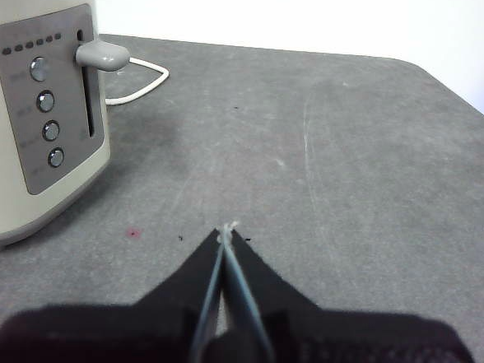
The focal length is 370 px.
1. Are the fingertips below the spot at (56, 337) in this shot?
no
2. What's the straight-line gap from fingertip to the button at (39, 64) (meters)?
0.165 m
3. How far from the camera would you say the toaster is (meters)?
0.235 m
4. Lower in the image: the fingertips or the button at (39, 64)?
the fingertips
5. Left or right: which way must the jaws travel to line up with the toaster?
left
